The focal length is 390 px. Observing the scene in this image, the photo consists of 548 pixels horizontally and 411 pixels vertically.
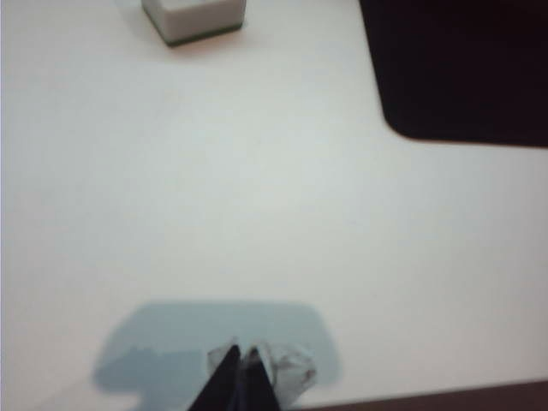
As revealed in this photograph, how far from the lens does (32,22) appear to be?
0.182 meters

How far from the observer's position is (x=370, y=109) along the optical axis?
206 millimetres

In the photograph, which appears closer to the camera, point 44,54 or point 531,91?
point 44,54

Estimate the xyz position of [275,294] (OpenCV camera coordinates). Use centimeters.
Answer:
(-0.2, 3.5, 15.5)

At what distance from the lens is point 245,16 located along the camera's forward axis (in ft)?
0.703

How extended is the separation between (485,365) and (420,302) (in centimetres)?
3.5

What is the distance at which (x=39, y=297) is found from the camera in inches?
5.37

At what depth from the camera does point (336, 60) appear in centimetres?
21.6

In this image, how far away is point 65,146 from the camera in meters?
0.161

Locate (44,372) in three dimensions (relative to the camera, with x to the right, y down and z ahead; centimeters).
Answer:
(-7.8, 5.4, 12.8)

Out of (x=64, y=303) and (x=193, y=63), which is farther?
(x=193, y=63)

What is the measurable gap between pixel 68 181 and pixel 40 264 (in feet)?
0.111

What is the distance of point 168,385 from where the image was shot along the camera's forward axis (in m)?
0.134

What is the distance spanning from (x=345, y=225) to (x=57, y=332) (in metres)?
0.118

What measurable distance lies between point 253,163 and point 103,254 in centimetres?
7.3

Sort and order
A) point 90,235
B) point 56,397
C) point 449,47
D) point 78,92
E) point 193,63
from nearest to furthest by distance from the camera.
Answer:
point 56,397 → point 90,235 → point 78,92 → point 193,63 → point 449,47

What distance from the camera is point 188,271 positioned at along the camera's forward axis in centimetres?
15.1
